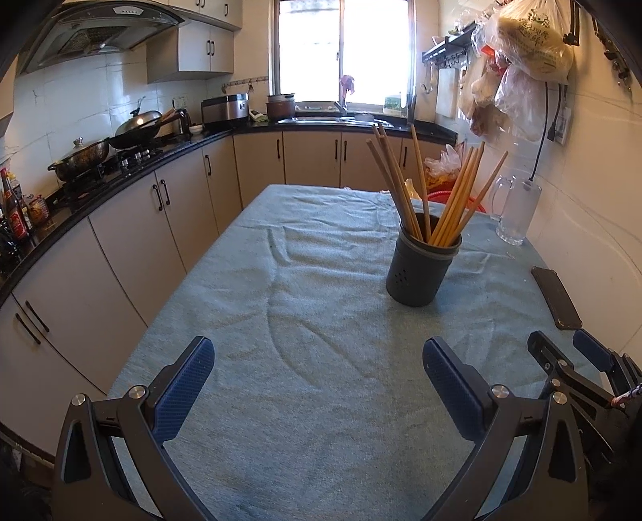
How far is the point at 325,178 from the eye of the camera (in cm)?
152.2

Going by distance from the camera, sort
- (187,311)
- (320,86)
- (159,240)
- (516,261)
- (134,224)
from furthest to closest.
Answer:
(320,86) > (159,240) > (134,224) > (516,261) > (187,311)

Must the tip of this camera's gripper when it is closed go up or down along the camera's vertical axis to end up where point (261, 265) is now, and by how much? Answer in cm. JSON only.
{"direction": "up", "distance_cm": 3.8}

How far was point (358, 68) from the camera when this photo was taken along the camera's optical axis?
1.49 metres

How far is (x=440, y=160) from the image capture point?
1.15 m

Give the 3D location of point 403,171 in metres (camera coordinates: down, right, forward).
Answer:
(-0.591, 0.519, 1.387)

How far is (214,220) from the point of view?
1.41m

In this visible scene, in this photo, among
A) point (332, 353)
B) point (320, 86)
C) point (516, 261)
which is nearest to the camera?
point (332, 353)

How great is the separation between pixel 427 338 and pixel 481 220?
16.98 inches

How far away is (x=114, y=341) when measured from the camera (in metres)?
0.70

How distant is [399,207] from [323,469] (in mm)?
260

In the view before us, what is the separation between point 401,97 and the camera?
1.53 metres

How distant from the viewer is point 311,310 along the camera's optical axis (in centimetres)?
30.4

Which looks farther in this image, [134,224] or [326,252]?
[134,224]

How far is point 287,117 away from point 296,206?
149.2cm

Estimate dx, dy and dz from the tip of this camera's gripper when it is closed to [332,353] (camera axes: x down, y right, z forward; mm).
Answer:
(59, 15, 126)

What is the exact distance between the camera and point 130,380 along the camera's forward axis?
0.658ft

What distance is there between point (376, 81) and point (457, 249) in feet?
6.48

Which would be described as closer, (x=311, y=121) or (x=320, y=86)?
(x=311, y=121)

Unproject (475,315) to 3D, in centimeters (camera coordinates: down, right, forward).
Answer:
(6.9, 22.1, 29.4)

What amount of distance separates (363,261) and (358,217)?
14.8cm

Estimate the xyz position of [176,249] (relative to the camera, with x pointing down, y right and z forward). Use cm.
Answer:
(-8.6, -71.3, 108.6)

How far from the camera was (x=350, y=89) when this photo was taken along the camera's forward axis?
1.38 meters

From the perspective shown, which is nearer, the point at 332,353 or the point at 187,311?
the point at 332,353

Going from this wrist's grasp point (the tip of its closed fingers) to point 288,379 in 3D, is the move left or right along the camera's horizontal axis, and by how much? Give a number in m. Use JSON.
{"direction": "left", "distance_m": 0.031}

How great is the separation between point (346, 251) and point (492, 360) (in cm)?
27.9

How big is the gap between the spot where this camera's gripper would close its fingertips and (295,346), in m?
0.14
